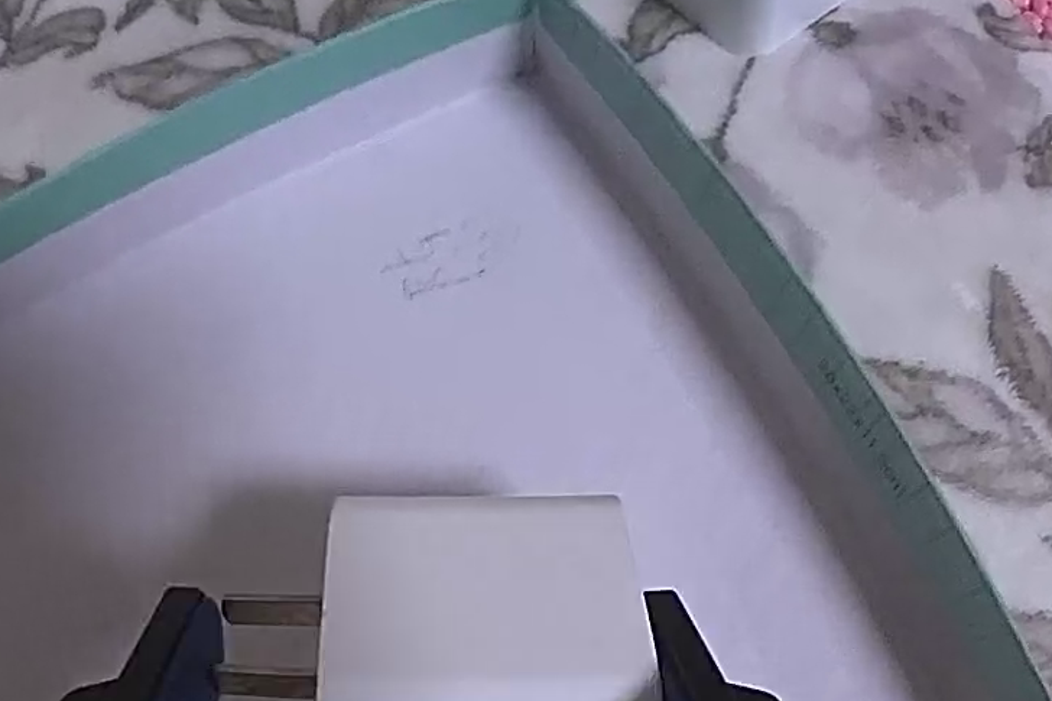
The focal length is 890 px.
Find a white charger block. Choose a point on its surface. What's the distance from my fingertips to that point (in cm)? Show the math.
Where the fingertips would meet: at (418, 615), depth ≈ 12.9 cm
White charger block: at (486, 662), depth ≈ 9.8 cm
Ahead = object depth − fingertip depth = 9.8 − 12.9 = -3.1 cm
Right of the fingertips ≈ 0.8 cm
Down from the fingertips ≈ -0.3 cm
Total distance = √(ahead² + right² + down²) = √((-3.1)² + 0.8² + (-0.3)²) = 3.2 cm
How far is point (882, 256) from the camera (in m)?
0.167
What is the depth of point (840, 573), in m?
0.142
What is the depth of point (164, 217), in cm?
18.4
